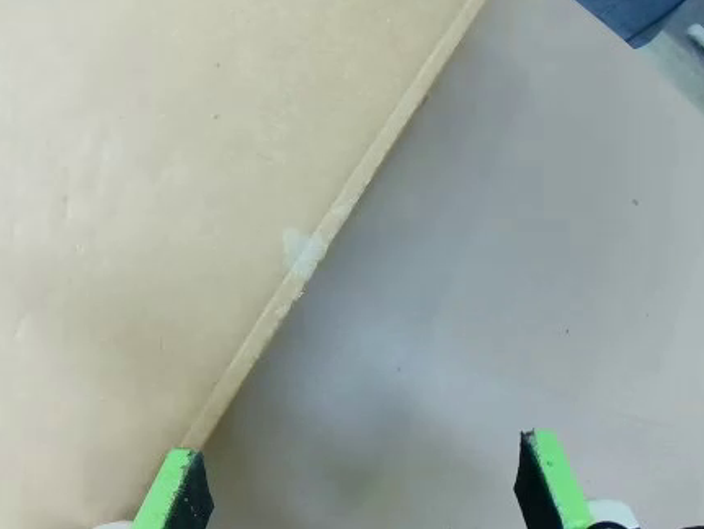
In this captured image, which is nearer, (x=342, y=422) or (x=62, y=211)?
(x=62, y=211)

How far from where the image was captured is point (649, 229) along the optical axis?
0.296 metres

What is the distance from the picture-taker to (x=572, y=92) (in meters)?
0.304

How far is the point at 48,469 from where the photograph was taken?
125 millimetres

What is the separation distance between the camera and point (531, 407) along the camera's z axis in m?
0.267

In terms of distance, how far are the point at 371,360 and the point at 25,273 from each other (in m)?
0.165

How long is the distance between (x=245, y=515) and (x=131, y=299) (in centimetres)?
14.4

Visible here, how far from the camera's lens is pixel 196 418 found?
0.468 ft

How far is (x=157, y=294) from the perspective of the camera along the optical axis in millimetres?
139

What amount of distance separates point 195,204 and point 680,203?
28.0cm

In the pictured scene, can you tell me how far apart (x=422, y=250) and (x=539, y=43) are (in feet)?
0.473

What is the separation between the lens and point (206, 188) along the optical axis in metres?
0.144

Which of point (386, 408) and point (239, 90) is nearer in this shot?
point (239, 90)

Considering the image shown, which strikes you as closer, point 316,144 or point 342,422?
point 316,144

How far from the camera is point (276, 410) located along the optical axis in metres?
0.249

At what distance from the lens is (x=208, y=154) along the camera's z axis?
0.473 ft

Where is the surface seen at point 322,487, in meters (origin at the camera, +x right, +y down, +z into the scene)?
(-0.013, 0.098, 0.246)

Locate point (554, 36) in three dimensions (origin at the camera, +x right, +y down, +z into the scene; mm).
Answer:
(117, -132, 310)

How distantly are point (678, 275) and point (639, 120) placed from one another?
0.301 ft

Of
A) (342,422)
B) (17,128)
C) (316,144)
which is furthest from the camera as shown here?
(342,422)

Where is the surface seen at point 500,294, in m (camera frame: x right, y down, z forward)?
(0.071, 0.014, 0.275)

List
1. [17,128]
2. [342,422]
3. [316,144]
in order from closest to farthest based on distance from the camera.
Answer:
[17,128]
[316,144]
[342,422]

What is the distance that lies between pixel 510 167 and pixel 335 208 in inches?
6.20
